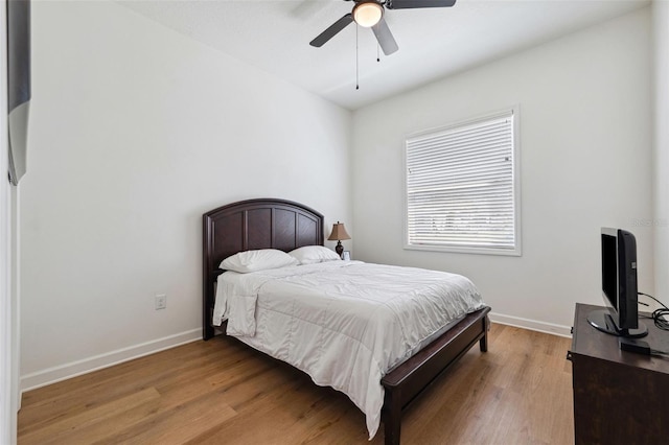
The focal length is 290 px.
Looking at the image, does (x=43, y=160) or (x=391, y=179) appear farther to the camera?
(x=391, y=179)

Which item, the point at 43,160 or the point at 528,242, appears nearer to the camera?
the point at 43,160

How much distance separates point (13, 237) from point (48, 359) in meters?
1.40

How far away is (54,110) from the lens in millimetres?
2086

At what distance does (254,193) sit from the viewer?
3.33 metres

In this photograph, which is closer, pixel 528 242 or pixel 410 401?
pixel 410 401

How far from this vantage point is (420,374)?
1636mm

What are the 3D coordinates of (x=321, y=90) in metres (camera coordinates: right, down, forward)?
(-0.18, -1.77, 3.95)

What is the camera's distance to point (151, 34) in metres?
2.57

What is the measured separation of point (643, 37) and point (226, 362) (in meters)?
4.33

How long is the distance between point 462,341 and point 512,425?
58cm

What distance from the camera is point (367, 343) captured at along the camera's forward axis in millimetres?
1539

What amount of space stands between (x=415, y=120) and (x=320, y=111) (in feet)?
4.30

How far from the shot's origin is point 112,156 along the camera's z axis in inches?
92.0

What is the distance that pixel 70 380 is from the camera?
208 centimetres

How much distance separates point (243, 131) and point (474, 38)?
8.18 ft

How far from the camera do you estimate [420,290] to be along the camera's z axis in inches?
78.0

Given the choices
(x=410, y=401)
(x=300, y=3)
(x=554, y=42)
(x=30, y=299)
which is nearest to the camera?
(x=410, y=401)

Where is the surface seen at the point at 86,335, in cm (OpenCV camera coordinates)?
(-185, 85, 220)

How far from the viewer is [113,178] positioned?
234 centimetres

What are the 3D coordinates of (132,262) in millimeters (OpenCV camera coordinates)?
(-1666, 332, 2430)

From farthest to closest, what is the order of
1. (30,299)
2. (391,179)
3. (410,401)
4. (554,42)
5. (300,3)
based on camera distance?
(391,179) > (554,42) > (300,3) > (30,299) > (410,401)

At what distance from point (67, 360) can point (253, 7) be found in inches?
120
